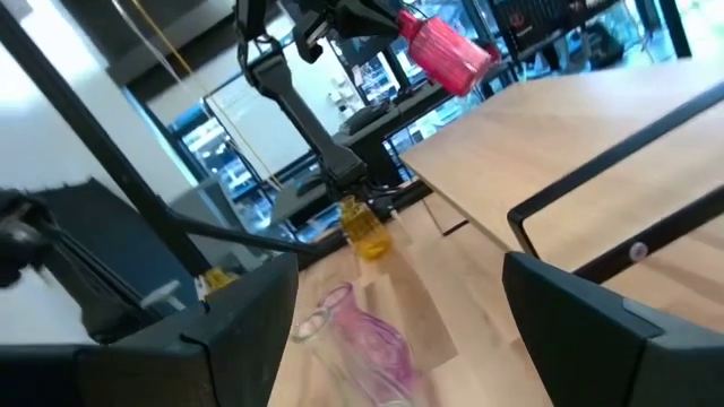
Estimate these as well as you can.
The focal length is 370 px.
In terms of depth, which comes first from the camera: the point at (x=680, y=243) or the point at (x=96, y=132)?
point at (x=680, y=243)
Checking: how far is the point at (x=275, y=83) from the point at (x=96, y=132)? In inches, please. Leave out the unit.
13.2
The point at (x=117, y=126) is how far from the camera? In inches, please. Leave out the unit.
124.7
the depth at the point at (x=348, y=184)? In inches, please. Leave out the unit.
29.2
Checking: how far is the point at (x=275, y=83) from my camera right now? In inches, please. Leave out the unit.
28.1
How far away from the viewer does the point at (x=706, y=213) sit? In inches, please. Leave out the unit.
5.6
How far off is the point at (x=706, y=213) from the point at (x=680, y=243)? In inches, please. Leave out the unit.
8.8
